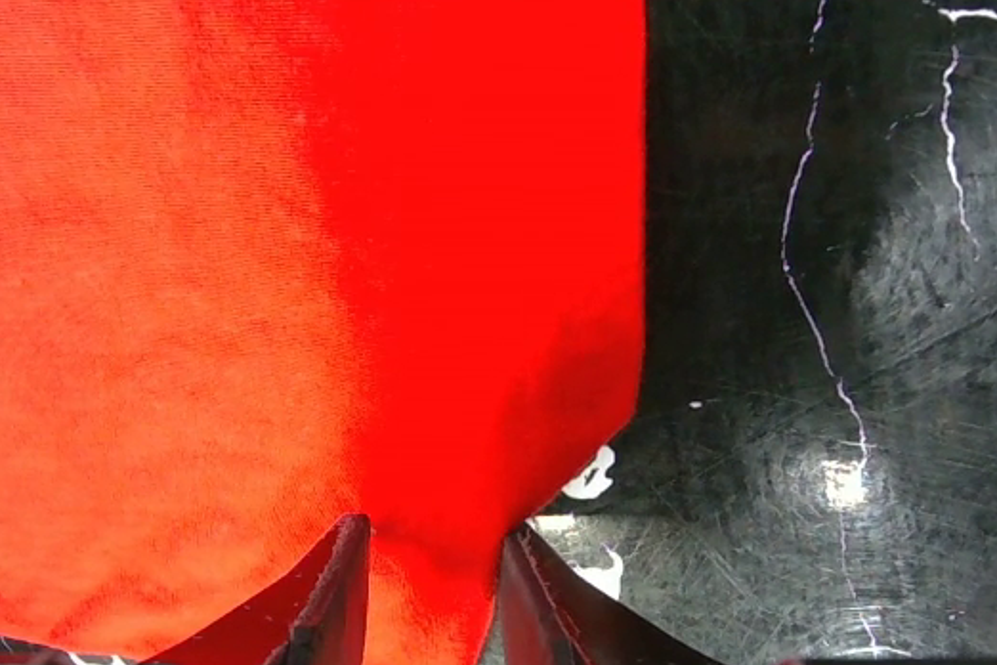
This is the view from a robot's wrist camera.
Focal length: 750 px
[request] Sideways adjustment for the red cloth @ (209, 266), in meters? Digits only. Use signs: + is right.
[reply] -0.047
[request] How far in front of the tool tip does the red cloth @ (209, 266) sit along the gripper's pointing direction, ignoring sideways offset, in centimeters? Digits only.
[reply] 4.8
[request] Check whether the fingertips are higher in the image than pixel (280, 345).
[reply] no
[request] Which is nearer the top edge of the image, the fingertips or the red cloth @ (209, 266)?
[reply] the red cloth @ (209, 266)
